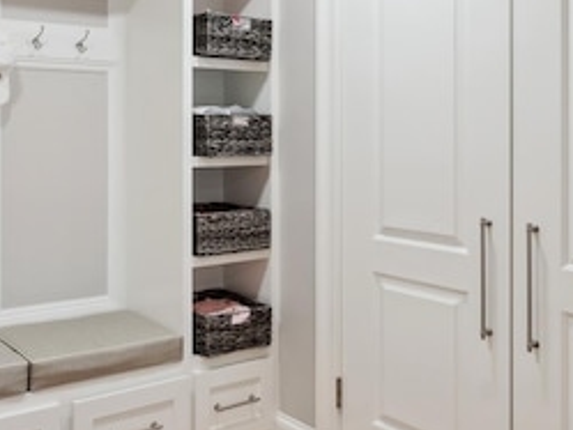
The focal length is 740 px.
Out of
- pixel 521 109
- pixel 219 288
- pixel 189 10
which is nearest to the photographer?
pixel 521 109

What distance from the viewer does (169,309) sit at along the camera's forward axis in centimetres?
281

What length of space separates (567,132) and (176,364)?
4.97 feet

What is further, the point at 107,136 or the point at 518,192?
the point at 107,136

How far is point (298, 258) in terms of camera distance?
292cm

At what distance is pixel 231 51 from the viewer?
108 inches

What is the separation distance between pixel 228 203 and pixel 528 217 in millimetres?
1324

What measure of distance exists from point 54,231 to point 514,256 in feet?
5.35

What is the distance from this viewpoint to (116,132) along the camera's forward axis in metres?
2.95

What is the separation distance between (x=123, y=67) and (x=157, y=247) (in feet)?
2.45

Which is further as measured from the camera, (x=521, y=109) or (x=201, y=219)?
(x=201, y=219)

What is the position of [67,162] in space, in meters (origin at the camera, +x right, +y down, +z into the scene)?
(-0.86, -0.20, 2.83)

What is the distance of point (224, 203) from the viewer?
318 cm

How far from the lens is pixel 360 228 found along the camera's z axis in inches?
105

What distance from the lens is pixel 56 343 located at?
2.52m

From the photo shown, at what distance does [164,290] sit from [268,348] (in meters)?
0.49

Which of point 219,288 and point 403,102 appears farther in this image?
point 219,288

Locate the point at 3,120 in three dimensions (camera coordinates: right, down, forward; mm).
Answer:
(-1057, -347, 2625)

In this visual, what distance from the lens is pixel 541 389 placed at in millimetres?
2259

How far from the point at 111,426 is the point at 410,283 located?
3.64ft

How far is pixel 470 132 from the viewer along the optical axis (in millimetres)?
2319

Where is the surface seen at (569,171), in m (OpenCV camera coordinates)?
(0.74, -0.13, 2.13)

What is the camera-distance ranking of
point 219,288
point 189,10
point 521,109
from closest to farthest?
point 521,109
point 189,10
point 219,288
